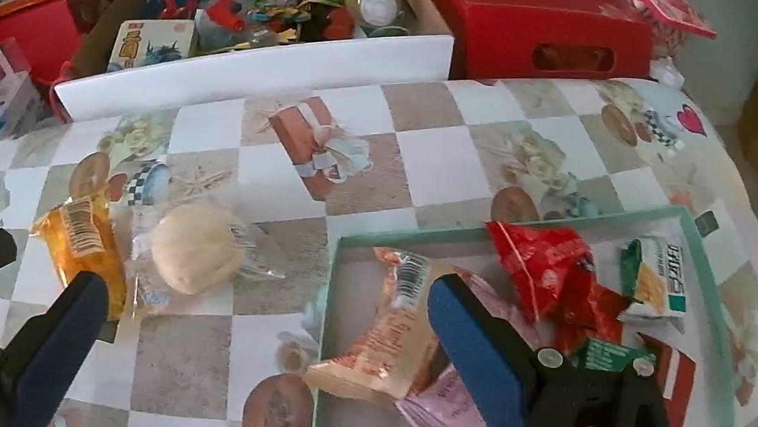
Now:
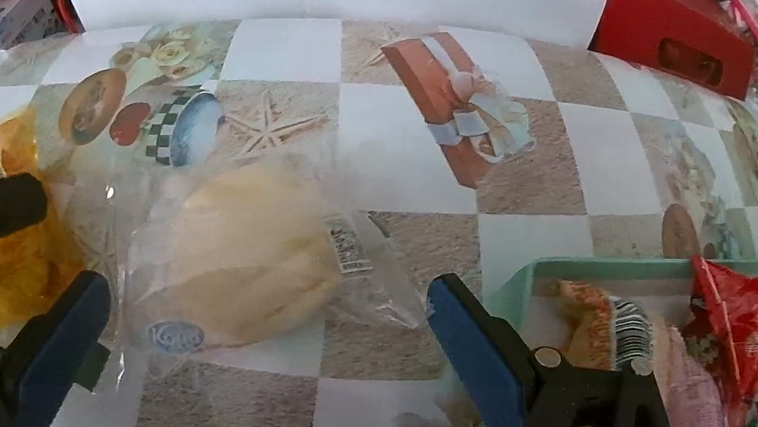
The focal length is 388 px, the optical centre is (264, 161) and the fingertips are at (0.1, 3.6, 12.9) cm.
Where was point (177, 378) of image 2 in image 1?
[157, 325]
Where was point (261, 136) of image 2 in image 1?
[193, 186]
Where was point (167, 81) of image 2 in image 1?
[136, 158]
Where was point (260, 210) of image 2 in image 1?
[188, 226]
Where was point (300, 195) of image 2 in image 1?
[216, 217]
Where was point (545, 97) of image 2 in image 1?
[386, 131]
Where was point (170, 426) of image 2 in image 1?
[155, 353]
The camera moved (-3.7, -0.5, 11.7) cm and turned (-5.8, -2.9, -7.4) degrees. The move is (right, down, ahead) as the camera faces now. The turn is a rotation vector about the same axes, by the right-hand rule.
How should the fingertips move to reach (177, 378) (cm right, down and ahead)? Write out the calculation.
Match in image 1: (157, 325)
Lens distortion: noticeable, but triangulation still works here
With the camera's turn undone = (157, 325) rotated by (5.8, 2.9, 7.4) degrees = (164, 266)
Parallax in y = 266 − 378 = -112 px
Pixels from centre = 266 − 161 = 105 px
Depth = (focal length × move down − pixels from centre × move ahead) / parallax = (388 × (-0.5) − 105 × 11.7) / (-112) = (-194 − 1228.5) / (-112) = -1422.5 / (-112) = 12.7 cm
Right of the camera ≈ -3.3 cm
Down from the camera ≈ 8.2 cm
From the fingertips = (right, down, depth) − fingertips = (-3.3, 8.2, 12.7) − (0.1, 3.6, 12.9) = (-3.4, 4.6, -0.2) cm
Would closing now pinch that exact spot? no
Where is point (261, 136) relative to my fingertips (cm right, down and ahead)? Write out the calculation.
Match in image 1: (193, 186)
Lens distortion: small
With the camera's turn undone = (193, 186) rotated by (5.8, 2.9, 7.4) degrees = (213, 139)
Parallax in x = 213 − 261 = -48 px
Pixels from centre = 213 − 264 = -51 px
Depth = (focal length × move right − pixels from centre × move ahead) / parallax = (388 × (-3.7) − (-51) × 11.7) / (-48) = (-1435.6 − (-596.7)) / (-48) = -838.9 / (-48) = 17.5 cm
Right of the camera = (x − centre x) × depth / focal length = (261 − 264) × 17.5 / 388 = -0.1 cm
Down from the camera = (y − centre y) × depth / focal length = (136 − 161) × 17.5 / 388 = -1.1 cm
From the fingertips = (right, down, depth) − fingertips = (-0.1, -1.1, 17.5) − (0.1, 3.6, 12.9) = (-0.2, -4.7, 4.6) cm
Would closing now pinch that exact spot? no
